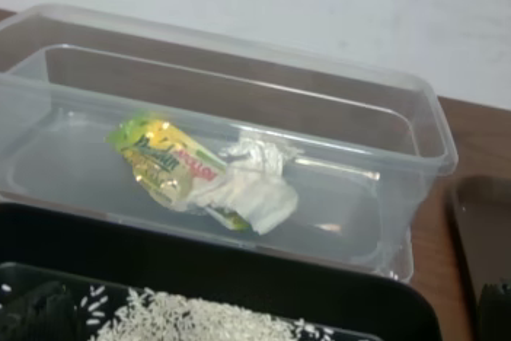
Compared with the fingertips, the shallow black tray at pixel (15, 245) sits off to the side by one hundred fifty-six millimetres left.
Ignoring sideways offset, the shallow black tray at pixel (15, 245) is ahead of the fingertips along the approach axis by one hundred fifty-four millimetres.
